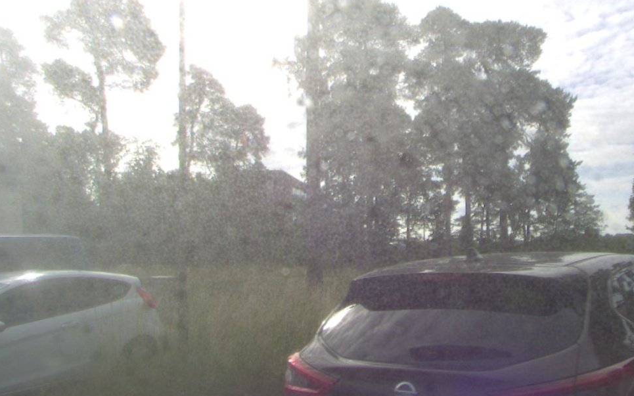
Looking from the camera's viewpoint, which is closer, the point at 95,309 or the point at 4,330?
the point at 4,330

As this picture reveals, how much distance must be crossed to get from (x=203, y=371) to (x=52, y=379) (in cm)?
204

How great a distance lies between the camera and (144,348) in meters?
6.44

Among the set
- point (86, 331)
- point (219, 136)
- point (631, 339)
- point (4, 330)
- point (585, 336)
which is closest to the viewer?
point (585, 336)

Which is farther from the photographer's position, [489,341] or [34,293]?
[34,293]

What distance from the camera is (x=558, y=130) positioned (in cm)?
4678

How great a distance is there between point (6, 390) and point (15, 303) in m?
1.77

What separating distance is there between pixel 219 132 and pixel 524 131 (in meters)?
36.3

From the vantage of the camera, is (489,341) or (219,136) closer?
(489,341)

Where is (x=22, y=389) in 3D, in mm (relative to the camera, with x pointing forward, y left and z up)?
(7032, 3121, -1972)

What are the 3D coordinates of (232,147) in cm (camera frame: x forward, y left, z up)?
(6975, 869, 498)

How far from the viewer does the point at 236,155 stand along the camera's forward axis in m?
65.5

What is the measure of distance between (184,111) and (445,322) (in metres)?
4.58

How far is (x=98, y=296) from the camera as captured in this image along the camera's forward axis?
896 centimetres

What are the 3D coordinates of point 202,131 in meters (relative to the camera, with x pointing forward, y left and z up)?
(73.56, 12.32, 6.88)

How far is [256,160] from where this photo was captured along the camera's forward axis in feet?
228

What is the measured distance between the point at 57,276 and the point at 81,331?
68cm

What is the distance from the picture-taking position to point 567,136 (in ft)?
155

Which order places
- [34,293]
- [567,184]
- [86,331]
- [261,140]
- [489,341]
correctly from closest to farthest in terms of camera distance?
[489,341] → [86,331] → [34,293] → [567,184] → [261,140]

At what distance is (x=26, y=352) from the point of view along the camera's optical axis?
708 cm

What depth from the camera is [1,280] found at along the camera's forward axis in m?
7.37

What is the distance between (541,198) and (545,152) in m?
3.50

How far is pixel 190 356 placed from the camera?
21.0ft
